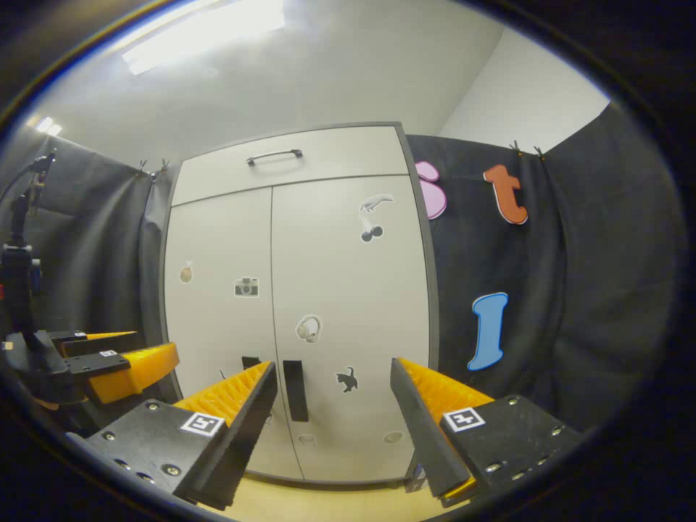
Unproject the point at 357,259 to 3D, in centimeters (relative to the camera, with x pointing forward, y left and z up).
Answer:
(36.2, -1.4, 0.3)

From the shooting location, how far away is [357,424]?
12.40 inches

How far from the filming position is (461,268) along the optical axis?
2.140 ft

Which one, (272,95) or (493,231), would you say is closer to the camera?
(493,231)

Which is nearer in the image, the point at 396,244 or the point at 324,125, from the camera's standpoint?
the point at 396,244

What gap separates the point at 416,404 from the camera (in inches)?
3.59

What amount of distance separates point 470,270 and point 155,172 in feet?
4.379

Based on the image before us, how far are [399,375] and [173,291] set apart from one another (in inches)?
17.22

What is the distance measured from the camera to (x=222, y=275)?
14.25 inches

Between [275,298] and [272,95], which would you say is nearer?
[275,298]

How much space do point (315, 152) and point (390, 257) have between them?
27.9 cm

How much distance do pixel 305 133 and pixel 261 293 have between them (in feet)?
1.264

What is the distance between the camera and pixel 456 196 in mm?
686

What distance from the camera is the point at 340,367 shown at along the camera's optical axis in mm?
335

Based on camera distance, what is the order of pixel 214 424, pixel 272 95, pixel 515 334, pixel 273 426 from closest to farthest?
pixel 214 424 < pixel 273 426 < pixel 515 334 < pixel 272 95

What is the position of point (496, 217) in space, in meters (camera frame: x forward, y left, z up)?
(0.670, -0.515, 0.170)

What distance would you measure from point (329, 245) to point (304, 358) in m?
0.212

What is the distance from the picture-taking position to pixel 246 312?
0.351 m

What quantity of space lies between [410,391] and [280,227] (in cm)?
34.3

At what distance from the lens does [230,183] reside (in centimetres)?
40.7

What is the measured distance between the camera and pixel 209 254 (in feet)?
1.213

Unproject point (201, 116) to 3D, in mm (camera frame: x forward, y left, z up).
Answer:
(1058, 970, 1148)

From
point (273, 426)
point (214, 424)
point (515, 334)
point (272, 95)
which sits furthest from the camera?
point (272, 95)
